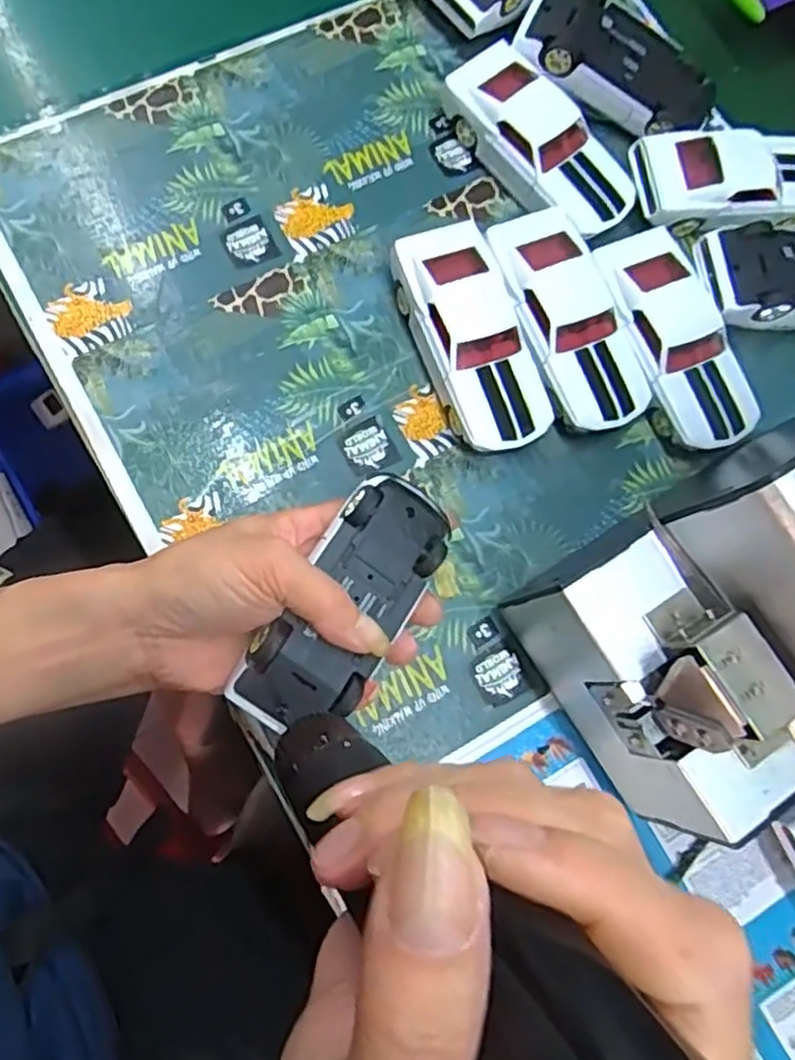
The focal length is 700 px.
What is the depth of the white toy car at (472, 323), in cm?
38.8
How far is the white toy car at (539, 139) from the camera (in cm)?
41.7
